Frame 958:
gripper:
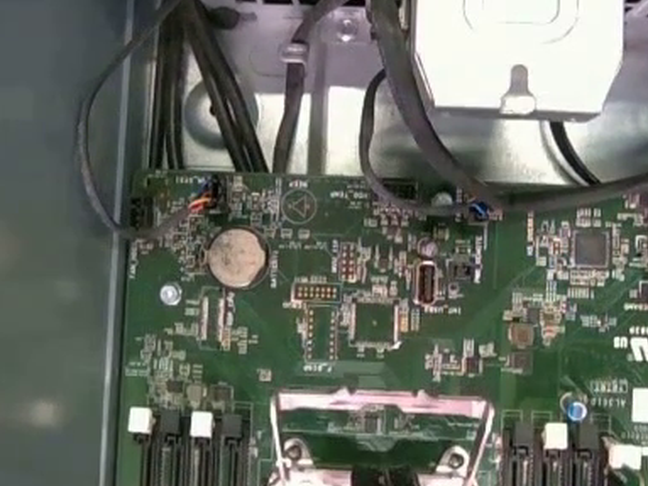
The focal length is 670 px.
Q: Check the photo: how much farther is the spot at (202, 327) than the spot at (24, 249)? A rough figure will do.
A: 7 centimetres
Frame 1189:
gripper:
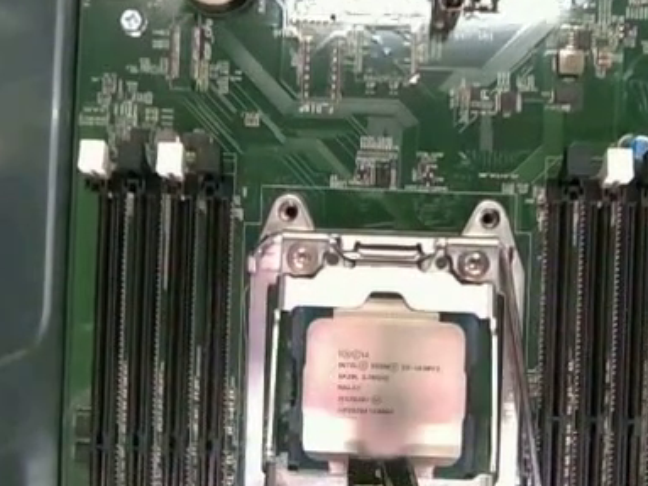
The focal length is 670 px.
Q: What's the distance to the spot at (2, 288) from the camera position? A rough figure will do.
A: 17 centimetres
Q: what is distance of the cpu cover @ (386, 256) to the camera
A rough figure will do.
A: 18 centimetres
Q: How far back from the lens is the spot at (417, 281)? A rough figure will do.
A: 18 centimetres
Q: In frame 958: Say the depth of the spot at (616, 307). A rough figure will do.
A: 23 centimetres
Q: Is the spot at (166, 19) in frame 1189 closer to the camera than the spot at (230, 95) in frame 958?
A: yep
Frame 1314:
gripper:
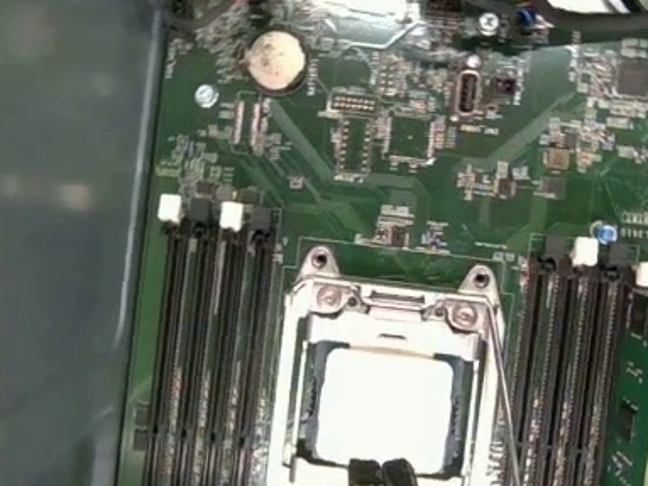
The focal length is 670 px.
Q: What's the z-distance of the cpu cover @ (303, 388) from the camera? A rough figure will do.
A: 23 centimetres
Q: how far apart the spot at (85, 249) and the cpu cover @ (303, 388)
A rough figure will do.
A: 9 centimetres
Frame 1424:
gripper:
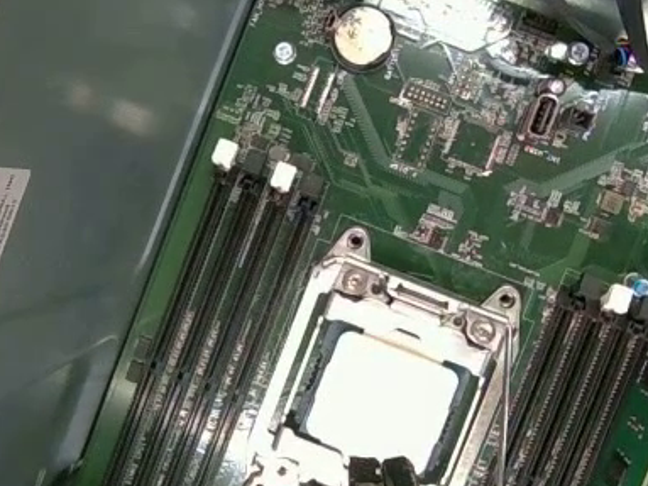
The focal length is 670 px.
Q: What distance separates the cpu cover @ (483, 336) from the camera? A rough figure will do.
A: 23 centimetres
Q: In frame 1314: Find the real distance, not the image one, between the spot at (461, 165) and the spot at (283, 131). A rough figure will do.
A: 6 centimetres
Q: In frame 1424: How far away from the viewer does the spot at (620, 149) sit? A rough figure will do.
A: 23 centimetres
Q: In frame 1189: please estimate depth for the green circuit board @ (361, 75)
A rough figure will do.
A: 19 centimetres
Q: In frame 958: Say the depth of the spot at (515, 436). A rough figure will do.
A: 23 centimetres
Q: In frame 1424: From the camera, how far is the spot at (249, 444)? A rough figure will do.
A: 24 centimetres
